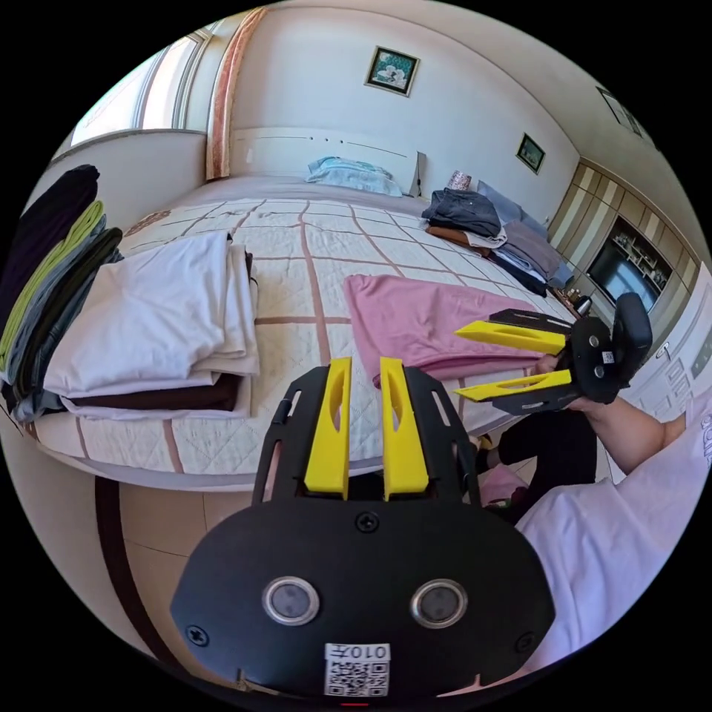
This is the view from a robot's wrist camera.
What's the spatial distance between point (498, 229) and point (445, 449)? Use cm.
Approx. 105.5 centimeters
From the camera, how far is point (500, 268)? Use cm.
Approx. 76.3 centimeters
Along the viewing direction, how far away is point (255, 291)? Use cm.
Approx. 27.9 centimeters
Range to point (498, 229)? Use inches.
Approx. 26.8 inches
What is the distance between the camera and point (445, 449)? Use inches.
Approx. 2.8 inches
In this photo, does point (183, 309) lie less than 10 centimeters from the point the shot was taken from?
No
